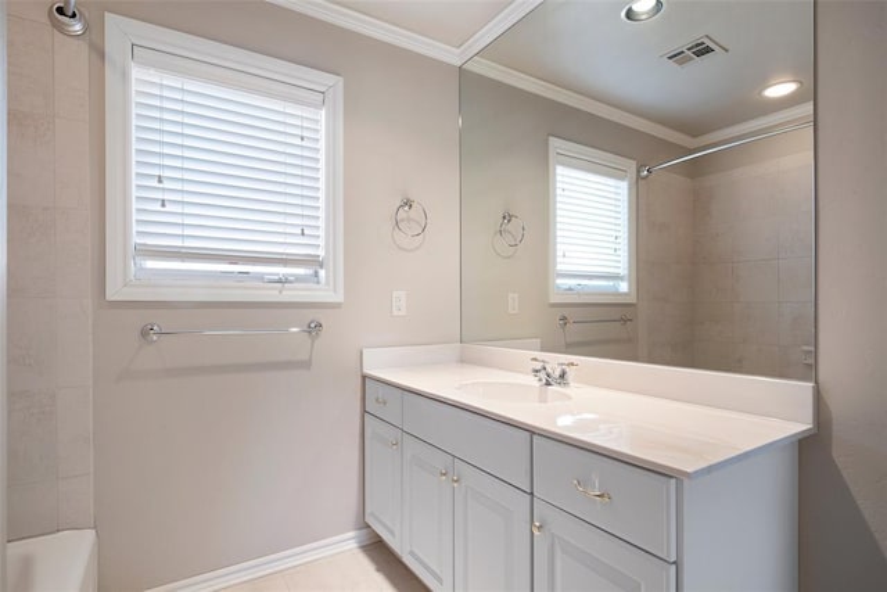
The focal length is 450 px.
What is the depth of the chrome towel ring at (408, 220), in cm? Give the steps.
Edge pixels: (410, 197), (410, 238)
Physical size ≈ 20.2 cm
Size in pixels = 238 - 197 = 41 px
Depth = focal length × physical size / size in pixels = 450 × 20.2 / 41 = 221.7 cm
